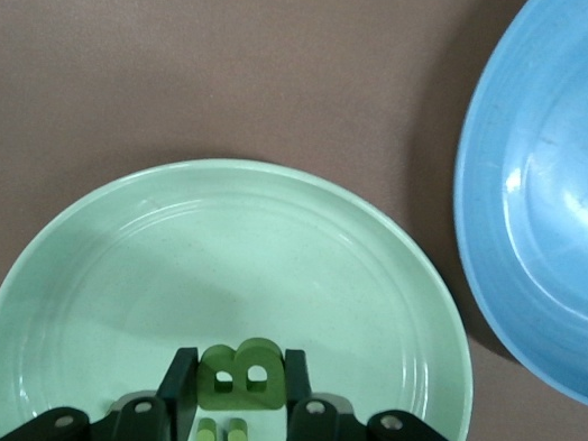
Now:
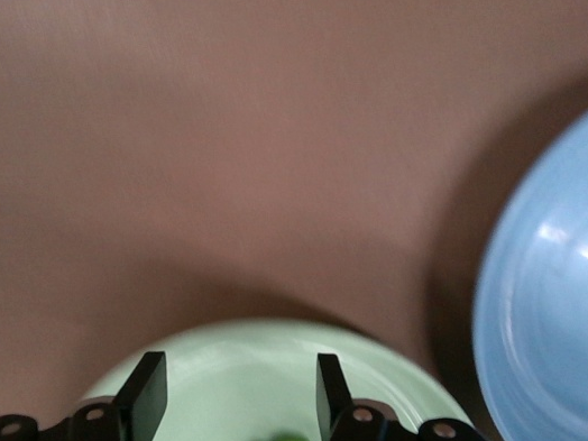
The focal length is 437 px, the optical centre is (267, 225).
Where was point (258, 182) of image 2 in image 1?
[235, 33]
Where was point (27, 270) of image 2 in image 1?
out of view
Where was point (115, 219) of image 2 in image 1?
[82, 67]
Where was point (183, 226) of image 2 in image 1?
[154, 78]
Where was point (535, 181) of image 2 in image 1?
[528, 25]
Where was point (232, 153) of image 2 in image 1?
out of view
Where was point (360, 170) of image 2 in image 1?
[344, 24]
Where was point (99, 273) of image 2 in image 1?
[64, 127]
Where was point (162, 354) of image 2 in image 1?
on the gripper
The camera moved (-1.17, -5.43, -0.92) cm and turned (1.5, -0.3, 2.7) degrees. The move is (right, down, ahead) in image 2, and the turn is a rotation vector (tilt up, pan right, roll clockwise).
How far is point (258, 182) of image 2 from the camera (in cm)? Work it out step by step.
Match in image 1: (235, 33)
Lens distortion: small
Corrected for the turn = (235, 33) rotated by (-1.5, 0.3, -2.7) degrees = (229, 48)
Disparity in y = 48 − 182 = -134 px
Pixels from centre = 48 − 225 = -177 px
Depth = (focal length × move down − pixels from centre × move ahead) / disparity = (437 × (-5.43) − (-177) × (-0.92)) / (-134) = (-2372.91 − 162.84) / (-134) = -2535.75 / (-134) = 18.9 cm
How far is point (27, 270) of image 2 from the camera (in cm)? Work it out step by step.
Match in image 1: out of view, so can't triangulate
Depth by eye ≈ 19.4 cm
